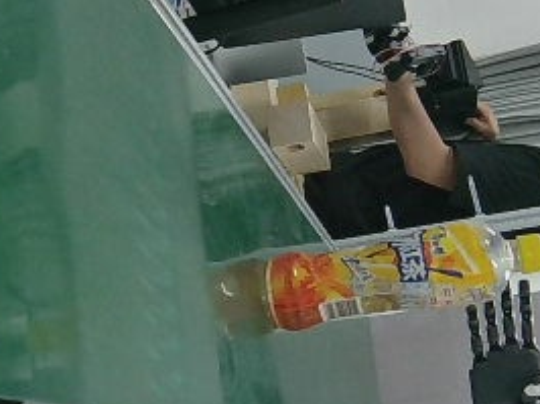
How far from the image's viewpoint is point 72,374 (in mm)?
346

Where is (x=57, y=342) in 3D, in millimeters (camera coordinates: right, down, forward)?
(-78, 51, 338)

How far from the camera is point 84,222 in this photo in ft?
1.256

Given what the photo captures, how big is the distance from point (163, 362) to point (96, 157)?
0.364ft

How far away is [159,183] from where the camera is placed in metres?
0.499

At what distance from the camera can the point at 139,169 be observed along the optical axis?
0.470 metres

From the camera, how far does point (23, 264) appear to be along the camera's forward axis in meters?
0.320

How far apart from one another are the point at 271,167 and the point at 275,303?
0.524 feet

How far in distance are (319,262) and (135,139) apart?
326mm

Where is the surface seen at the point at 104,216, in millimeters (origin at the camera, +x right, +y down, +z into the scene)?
(-73, 6, 409)

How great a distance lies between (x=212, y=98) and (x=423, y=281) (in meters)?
0.231

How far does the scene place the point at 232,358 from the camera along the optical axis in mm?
596

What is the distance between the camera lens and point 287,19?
135.2 centimetres

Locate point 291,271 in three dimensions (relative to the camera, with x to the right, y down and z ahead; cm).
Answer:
(1.7, 5.6, 75.7)

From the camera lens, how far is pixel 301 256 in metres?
0.772

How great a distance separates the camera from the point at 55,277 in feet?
1.133
